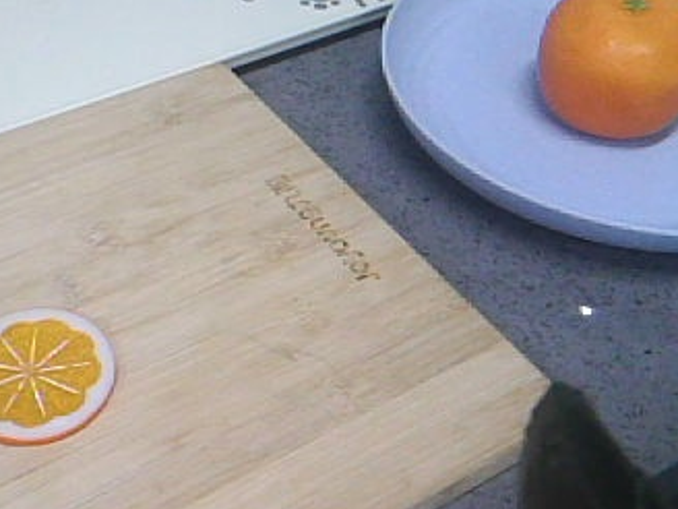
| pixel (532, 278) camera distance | 42.2 cm |
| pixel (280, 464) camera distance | 33.5 cm |
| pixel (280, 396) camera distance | 35.5 cm |
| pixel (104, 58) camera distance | 50.1 cm |
